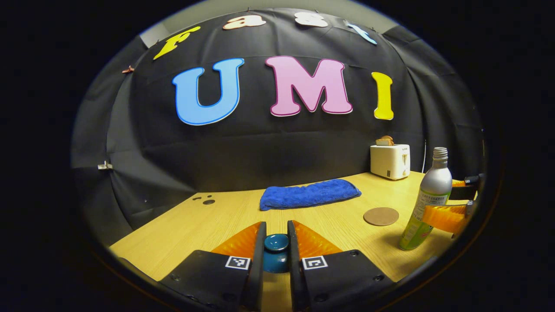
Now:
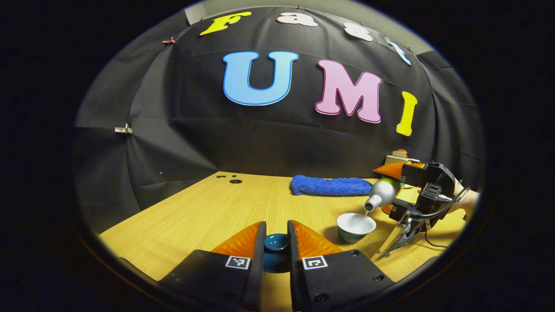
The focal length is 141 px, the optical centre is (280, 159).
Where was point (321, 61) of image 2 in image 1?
[269, 60]
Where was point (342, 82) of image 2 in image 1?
[297, 77]
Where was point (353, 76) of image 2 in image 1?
[309, 68]
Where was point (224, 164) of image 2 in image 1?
[200, 185]
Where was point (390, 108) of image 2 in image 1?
[361, 94]
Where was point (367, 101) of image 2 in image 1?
[331, 91]
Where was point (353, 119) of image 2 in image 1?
[319, 114]
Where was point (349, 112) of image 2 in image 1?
[312, 108]
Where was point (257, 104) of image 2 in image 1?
[210, 122]
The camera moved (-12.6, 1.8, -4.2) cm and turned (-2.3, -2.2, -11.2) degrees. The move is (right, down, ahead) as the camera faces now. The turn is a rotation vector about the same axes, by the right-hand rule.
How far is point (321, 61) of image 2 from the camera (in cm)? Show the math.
Match in image 1: (269, 60)
Lens distortion: too large to triangulate
Estimated depth ≈ 49.5 cm
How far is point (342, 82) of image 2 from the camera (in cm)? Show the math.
Match in image 1: (297, 77)
Lens distortion: too large to triangulate
Estimated depth ≈ 53.3 cm
